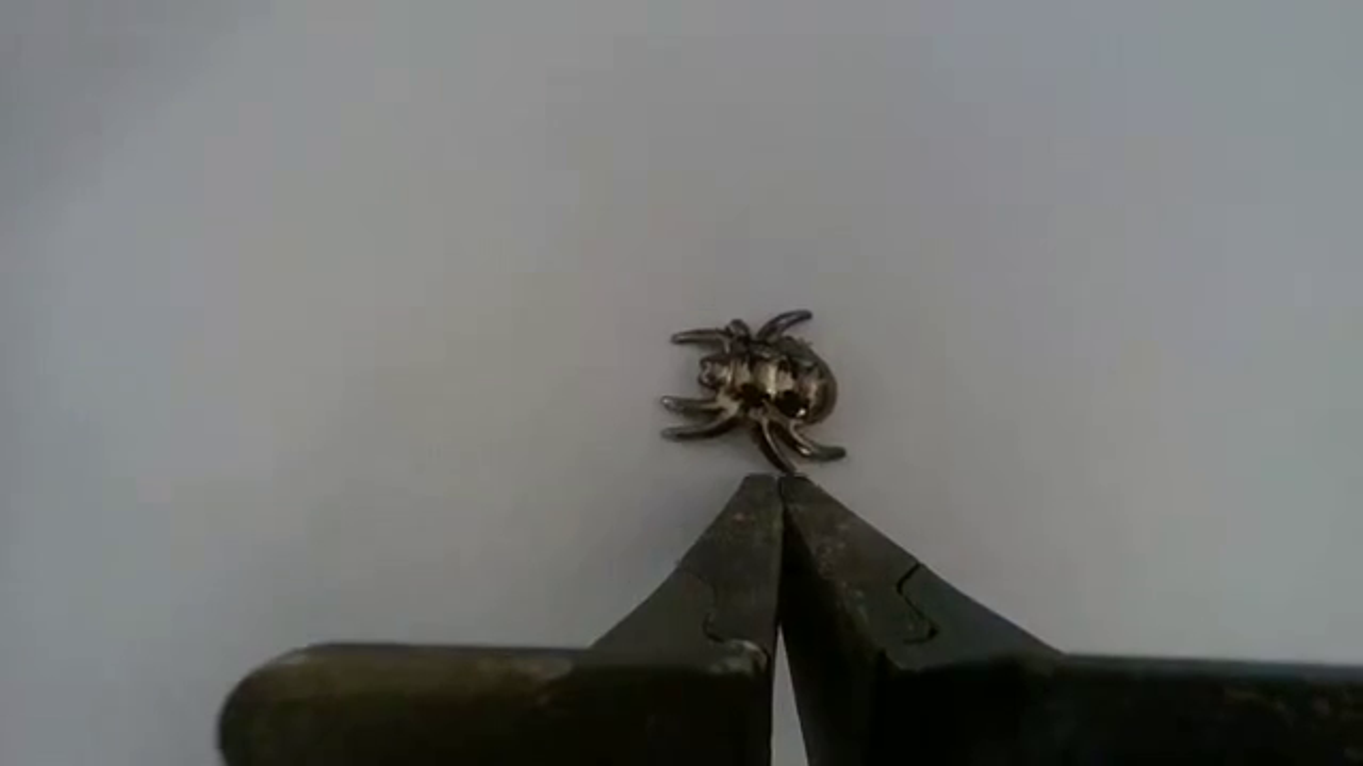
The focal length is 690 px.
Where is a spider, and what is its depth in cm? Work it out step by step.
Pixel: (754, 390)
Edge pixels: (662, 405), (835, 386)
Span in pixels = sqrt((835 - 662)**2 + (405 - 386)**2) = 174 px
Actual span ~ 2.8 cm
Depth = focal length * actual span / span in pixels = 690 * 2.8 / 174 = 11.1 cm
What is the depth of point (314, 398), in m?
0.104
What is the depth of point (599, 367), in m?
0.109
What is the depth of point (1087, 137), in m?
0.125
